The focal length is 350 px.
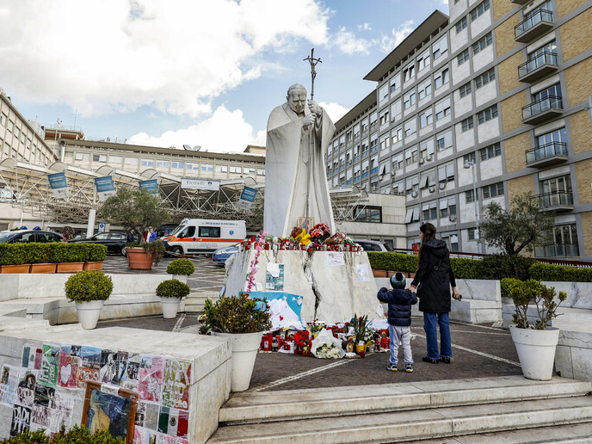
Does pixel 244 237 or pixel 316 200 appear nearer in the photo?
pixel 316 200

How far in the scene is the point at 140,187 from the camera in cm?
2695

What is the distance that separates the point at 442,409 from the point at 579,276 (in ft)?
34.0

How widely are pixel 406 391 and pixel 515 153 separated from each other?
2720cm

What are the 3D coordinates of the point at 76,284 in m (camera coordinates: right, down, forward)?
(-3.96, 1.13, 6.53)

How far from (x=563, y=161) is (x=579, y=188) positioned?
1988 mm

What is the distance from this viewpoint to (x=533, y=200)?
2132cm

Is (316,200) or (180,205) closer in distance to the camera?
(316,200)

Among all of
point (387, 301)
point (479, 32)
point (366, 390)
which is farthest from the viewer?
point (479, 32)

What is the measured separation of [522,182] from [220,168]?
46.3m

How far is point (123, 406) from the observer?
2.58 m

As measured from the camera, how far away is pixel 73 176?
2960 centimetres

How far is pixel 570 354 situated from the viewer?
164 inches

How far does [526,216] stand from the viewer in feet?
66.1

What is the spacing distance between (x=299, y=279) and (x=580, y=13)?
26729mm

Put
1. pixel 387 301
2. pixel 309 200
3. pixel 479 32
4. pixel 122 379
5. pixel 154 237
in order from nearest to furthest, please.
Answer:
pixel 122 379
pixel 387 301
pixel 309 200
pixel 154 237
pixel 479 32

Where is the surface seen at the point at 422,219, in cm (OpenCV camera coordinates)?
(1281, -22, 3557)

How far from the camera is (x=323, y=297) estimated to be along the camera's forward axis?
21.1 ft

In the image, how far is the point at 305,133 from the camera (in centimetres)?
799

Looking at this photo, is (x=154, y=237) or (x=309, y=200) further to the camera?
(x=154, y=237)

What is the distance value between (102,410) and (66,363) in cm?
52

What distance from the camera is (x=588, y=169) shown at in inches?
821

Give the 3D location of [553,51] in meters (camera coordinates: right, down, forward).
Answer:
(17.10, -11.33, 22.98)
